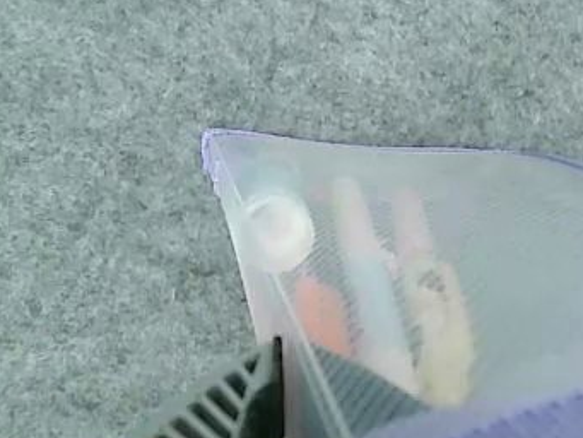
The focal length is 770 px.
What's the z-distance of point 573,144 from the camera?

0.30 m

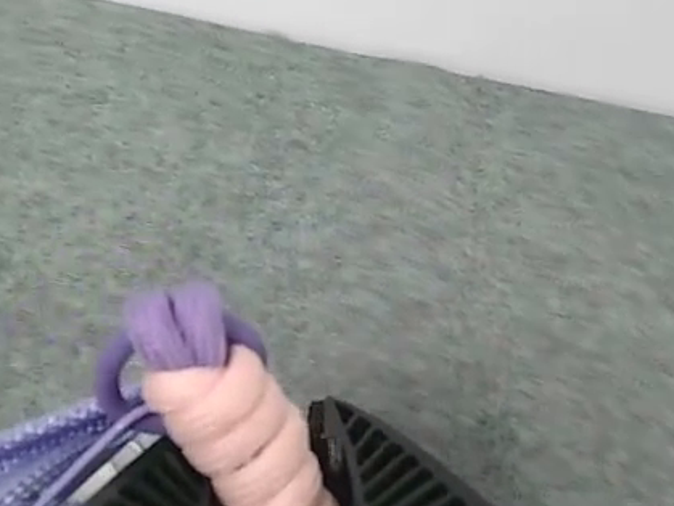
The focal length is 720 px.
What's the z-distance of point 530,121 from the camera?

0.45 m

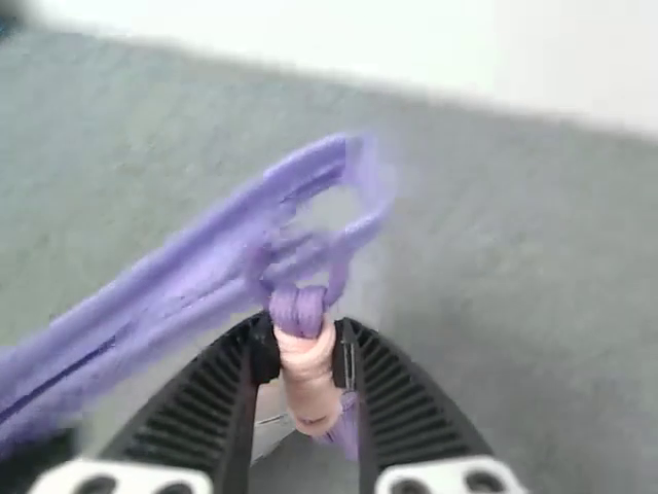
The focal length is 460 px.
What's the z-distance of point 473,393 from the camera?

0.30 m

